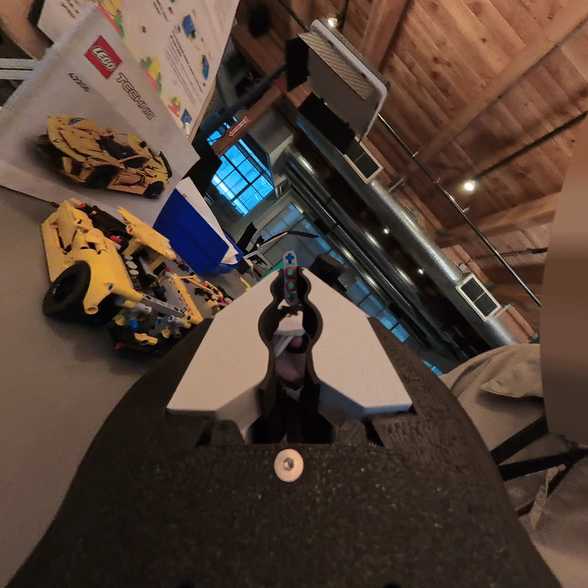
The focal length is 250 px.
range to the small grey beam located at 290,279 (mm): 137
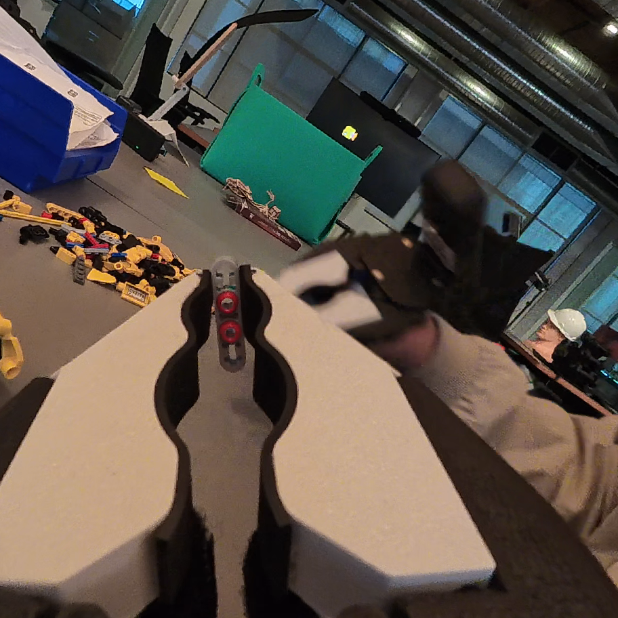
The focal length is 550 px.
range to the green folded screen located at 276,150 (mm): 1473
